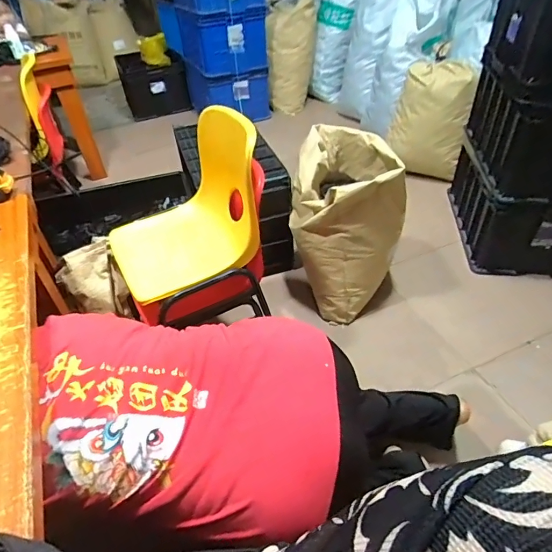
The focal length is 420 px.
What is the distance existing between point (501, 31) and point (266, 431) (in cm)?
144.8

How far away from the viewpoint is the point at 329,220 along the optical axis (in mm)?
1262

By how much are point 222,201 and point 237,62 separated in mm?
1840

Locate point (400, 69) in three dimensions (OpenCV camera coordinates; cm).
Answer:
(60.9, -100.8, 209.2)

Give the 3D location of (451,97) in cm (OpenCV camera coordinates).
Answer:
(76.3, -77.6, 185.9)

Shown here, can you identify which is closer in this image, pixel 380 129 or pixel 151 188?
pixel 151 188

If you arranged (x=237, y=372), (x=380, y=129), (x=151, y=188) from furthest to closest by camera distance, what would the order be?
1. (x=380, y=129)
2. (x=151, y=188)
3. (x=237, y=372)

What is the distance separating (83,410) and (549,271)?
1.899 meters

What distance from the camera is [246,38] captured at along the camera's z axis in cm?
258.8

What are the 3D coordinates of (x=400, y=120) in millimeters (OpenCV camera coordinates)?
(622, -780, 2139)

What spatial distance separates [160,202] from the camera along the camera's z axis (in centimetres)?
169.9

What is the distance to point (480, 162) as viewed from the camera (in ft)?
5.379

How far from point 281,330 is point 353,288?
0.720 metres

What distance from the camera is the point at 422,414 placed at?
3.282ft

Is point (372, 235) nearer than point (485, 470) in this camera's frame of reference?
No

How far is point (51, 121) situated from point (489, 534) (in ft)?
6.341

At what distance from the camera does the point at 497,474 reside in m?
0.166

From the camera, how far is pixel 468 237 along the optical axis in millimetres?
1688

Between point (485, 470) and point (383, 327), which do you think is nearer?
point (485, 470)

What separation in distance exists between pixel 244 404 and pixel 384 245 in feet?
2.860

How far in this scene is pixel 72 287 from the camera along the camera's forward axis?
1.159 metres

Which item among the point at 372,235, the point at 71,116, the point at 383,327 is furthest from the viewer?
the point at 71,116

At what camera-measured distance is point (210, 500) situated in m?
0.581
